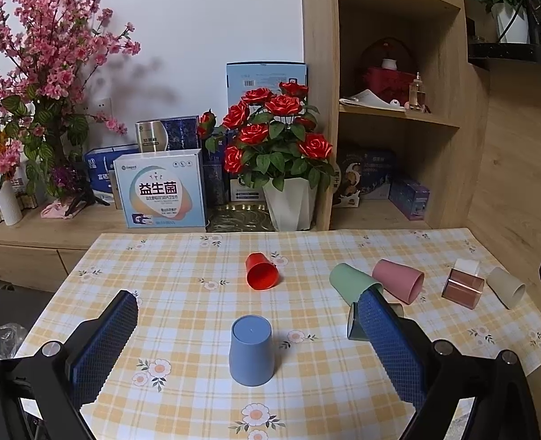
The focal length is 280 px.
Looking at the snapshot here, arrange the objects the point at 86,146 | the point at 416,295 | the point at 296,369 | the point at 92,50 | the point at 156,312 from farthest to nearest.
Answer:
the point at 86,146
the point at 92,50
the point at 416,295
the point at 156,312
the point at 296,369

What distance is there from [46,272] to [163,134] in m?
0.699

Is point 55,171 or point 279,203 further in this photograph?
point 55,171

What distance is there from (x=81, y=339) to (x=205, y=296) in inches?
19.53

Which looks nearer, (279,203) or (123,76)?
(279,203)

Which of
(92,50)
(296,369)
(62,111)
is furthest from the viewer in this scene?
(62,111)

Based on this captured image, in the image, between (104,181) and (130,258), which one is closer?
(130,258)

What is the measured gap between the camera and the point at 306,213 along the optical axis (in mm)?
791

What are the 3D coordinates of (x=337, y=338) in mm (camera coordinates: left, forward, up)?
(-124, 455, -213)

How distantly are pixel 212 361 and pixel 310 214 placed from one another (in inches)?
20.35

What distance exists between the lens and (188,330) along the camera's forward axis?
460 mm

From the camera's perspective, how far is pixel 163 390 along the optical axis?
34.2 cm

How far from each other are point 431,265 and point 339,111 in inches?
18.43

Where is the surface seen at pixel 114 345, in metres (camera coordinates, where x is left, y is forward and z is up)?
(0.057, 0.083, -0.048)

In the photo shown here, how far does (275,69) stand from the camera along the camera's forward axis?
825 millimetres

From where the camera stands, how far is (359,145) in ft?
3.348

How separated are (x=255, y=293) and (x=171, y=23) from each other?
972 mm

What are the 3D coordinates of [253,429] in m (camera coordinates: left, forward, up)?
(0.016, 0.301, -0.291)

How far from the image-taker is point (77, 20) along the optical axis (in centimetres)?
61.1

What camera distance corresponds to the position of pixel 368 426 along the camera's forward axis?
295 millimetres

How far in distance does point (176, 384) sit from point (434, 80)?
1.081 meters

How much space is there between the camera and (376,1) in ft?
2.031

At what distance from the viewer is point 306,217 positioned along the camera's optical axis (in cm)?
79.7
